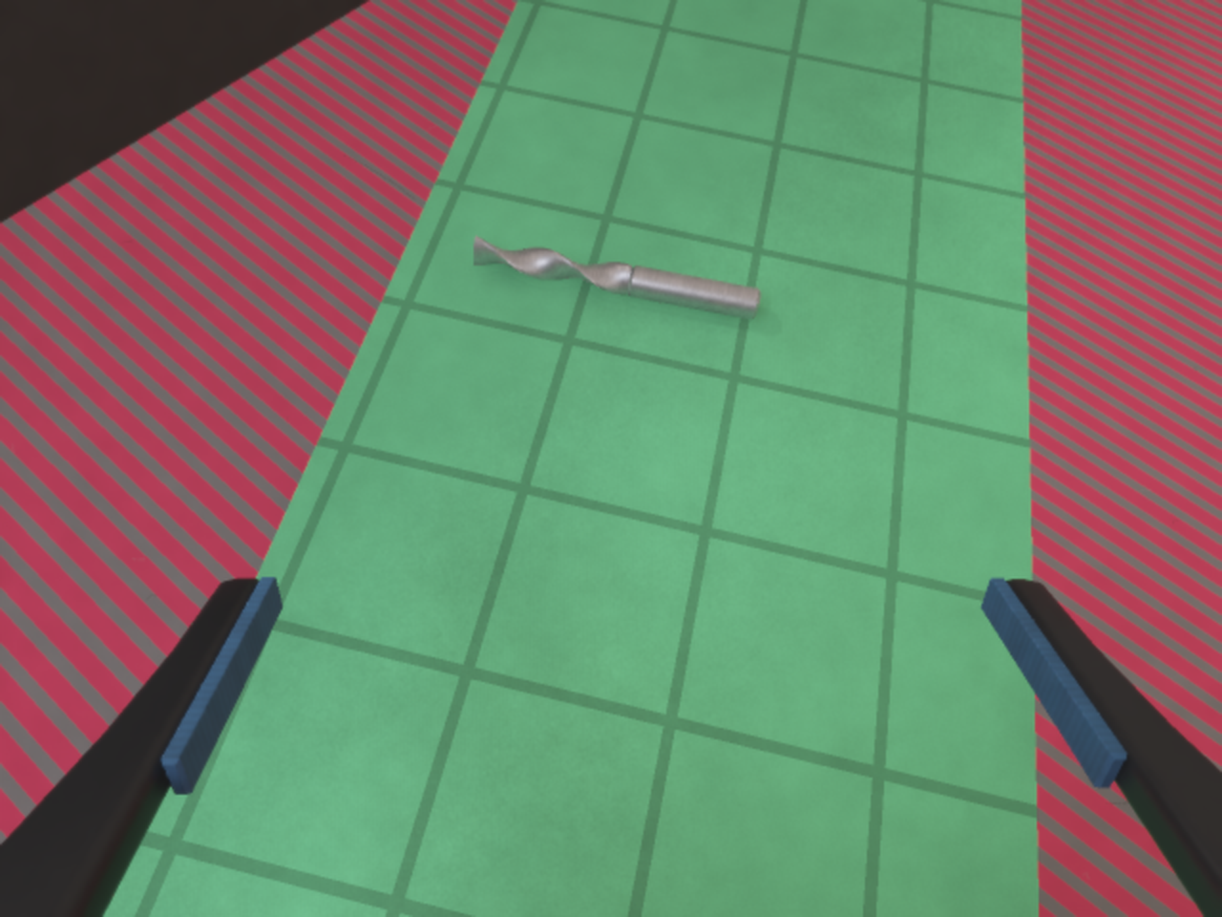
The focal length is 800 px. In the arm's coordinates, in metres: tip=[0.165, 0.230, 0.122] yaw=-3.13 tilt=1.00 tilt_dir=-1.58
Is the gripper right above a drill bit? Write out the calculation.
Drill bit: at (627, 279)
Spot straight below the gripper: (602, 708)
Gap right in the image ~ 0.009 m
Gap up in the image ~ 0.137 m
Image right, in the arm's axes = (cos(yaw), sin(yaw)) = (cos(-3.13), sin(-3.13)) = (-1.000, -0.012)
Image up, in the arm's axes = (-sin(yaw), cos(yaw)) = (0.012, -1.000)
Move = gap right * image right + gap up * image up = 0.009 * (-1.000, -0.012) + 0.137 * (0.012, -1.000) = (-0.007, -0.137) m
New position = tip + move = (0.165, 0.230) + (-0.007, -0.137) = (0.158, 0.093) m
Distance to move = sqrt((-0.007)**2 + (-0.137)**2) = 0.137 m
Lined up (within 0.02 m)? 0.137 >= 0.02, so no
